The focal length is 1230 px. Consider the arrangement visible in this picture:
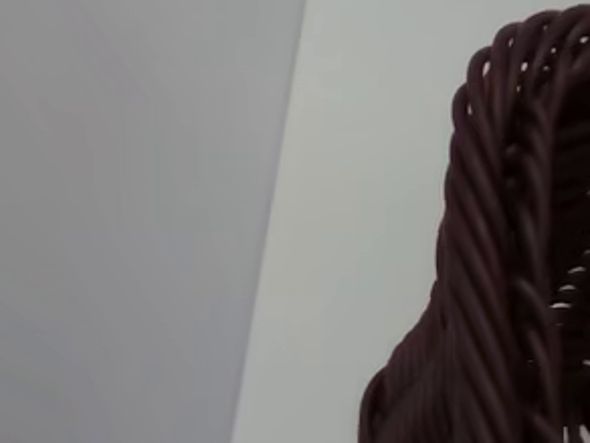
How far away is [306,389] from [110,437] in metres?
0.09

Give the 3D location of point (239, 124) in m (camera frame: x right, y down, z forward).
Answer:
(-0.023, -0.040, 0.501)

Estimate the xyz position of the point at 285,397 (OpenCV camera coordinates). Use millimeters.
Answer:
(-3, 65, 454)

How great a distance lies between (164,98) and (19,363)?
0.444 ft

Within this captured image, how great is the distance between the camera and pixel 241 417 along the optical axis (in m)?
0.46

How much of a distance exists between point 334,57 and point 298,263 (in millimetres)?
102

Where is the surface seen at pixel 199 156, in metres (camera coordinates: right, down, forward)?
(-0.037, -0.025, 0.471)

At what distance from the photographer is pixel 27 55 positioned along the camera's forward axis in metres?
0.39

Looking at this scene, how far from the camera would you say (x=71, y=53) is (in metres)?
0.41

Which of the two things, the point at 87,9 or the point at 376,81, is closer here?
the point at 87,9

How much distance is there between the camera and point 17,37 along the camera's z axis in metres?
0.39

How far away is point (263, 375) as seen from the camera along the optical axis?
464mm

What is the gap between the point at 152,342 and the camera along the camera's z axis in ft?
1.39

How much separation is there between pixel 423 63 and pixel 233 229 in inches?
4.10

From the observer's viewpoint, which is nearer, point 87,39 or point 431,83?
point 87,39

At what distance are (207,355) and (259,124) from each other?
110 mm

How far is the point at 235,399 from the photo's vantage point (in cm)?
46.6

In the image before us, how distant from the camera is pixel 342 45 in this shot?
1.751 feet

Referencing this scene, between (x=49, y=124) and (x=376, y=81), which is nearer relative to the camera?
(x=49, y=124)

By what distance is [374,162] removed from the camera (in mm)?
494

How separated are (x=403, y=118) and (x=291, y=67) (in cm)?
6.9
